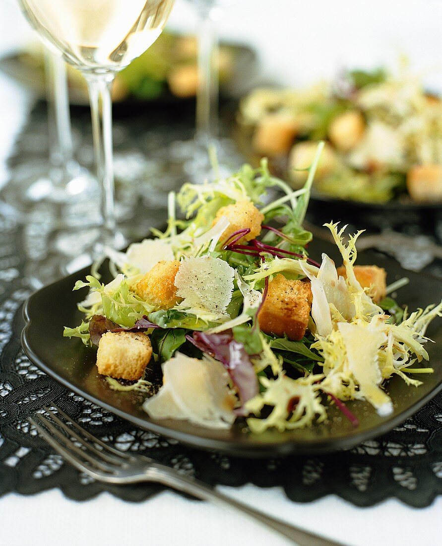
camera depth of the shaved cheese slice at (366, 361) - 16.3 inches
camera depth of the parmesan shaving at (205, 284) - 17.1 inches
camera depth of the mixed green salad at (249, 312) - 16.7 inches
camera depth of the wine glass stem at (103, 148) - 21.5 inches
camera depth of the surface at (71, 195) - 27.5 inches
camera depth of the surface at (100, 42) - 18.9 inches
